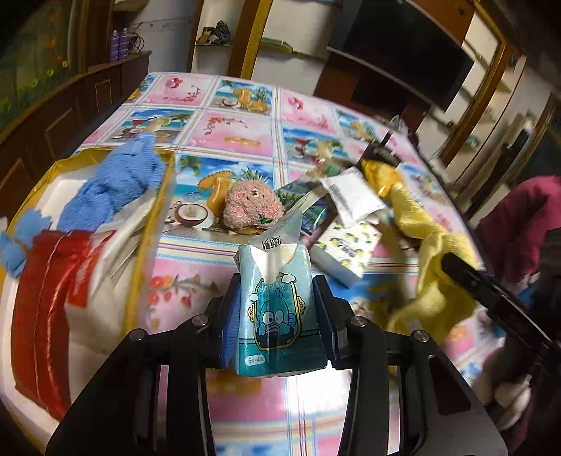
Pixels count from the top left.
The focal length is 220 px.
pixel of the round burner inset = No round burner inset visible.
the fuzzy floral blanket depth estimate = Not in frame.
blue tissue pack position in the image = 277,302
